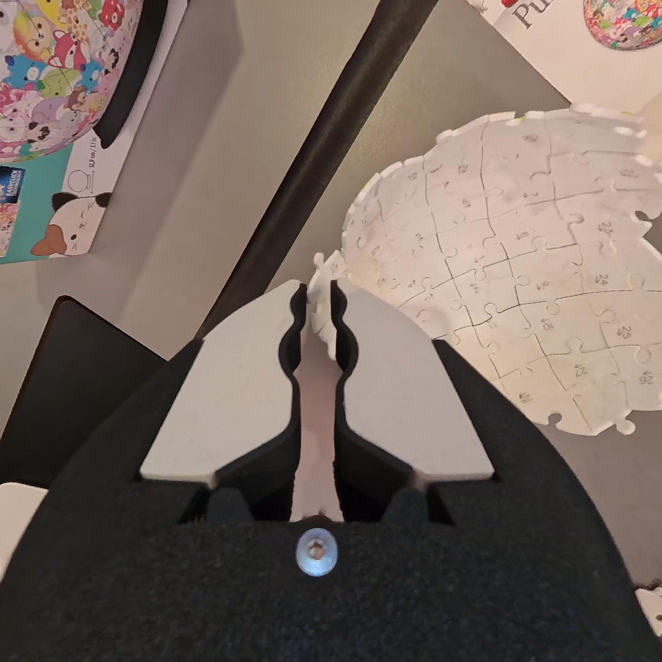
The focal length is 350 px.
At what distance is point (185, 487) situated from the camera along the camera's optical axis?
62mm

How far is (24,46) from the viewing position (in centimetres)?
11.8

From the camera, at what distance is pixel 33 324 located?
239mm

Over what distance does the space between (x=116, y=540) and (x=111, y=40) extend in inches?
7.73

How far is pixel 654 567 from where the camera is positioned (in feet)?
0.75

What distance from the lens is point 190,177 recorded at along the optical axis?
0.640ft

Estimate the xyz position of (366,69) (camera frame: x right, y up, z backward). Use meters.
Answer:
(0.017, 0.132, -0.167)

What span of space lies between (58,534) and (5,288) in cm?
26.3

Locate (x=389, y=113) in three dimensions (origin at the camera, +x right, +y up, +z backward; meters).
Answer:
(0.029, 0.112, -0.172)

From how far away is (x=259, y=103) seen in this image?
0.585 feet

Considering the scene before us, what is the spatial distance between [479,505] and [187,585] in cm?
4.6

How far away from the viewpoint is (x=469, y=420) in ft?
0.24

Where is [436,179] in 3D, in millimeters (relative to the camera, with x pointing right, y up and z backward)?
(41, 61, -135)

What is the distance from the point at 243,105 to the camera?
0.590 feet

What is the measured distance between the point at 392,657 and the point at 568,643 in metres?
0.02

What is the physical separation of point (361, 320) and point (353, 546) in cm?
6.2

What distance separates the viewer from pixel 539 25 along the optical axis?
153 mm
